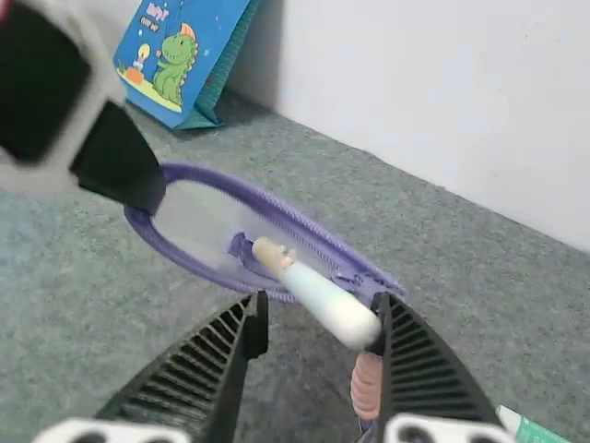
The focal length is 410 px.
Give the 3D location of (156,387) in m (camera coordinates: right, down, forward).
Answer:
(-0.030, 0.033, 0.085)

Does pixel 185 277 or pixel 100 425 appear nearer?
pixel 100 425

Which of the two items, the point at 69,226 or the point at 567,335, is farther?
the point at 69,226

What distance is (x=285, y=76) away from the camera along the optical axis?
1.973ft

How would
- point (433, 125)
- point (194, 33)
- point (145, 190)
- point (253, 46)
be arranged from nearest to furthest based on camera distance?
point (145, 190) → point (433, 125) → point (194, 33) → point (253, 46)

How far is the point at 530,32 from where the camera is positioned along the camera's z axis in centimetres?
38.5

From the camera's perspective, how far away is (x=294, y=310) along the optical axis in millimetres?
348

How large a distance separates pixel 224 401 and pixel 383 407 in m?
0.034

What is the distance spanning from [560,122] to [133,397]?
44.4 cm

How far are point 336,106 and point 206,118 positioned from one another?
0.178 metres

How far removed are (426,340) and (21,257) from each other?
1.282 ft

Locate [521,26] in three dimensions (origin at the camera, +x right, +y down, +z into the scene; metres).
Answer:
(0.202, -0.182, 0.387)

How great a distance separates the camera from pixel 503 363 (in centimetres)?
32.4

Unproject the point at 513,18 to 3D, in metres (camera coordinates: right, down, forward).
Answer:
(0.195, -0.190, 0.389)

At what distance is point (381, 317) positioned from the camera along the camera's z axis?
0.373ft

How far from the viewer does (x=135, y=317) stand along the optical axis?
333 millimetres

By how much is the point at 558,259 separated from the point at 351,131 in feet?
0.952

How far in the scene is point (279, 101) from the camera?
24.79 inches

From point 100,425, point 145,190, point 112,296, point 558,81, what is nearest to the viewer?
point 100,425

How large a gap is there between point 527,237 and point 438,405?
0.419 metres

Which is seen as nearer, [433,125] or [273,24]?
[433,125]

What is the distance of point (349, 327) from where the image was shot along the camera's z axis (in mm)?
108

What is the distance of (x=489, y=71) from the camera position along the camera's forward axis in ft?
1.386
